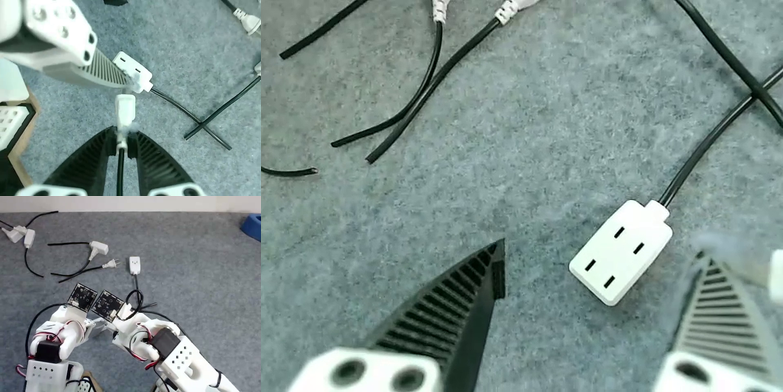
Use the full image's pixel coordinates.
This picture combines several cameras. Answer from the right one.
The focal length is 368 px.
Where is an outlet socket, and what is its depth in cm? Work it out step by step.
Location: (620, 251)
Opposite edges: (588, 288), (661, 205)
Apparent size = sqrt((661 - 588)^2 + (288 - 205)^2) = 111 px
Real size ≈ 5.6 cm
Distance from the camera = focal length * real size / apparent size = 368 * 5.6 / 111 = 18.6 cm
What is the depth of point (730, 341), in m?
0.079
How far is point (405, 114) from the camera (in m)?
0.253
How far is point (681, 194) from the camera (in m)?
0.197
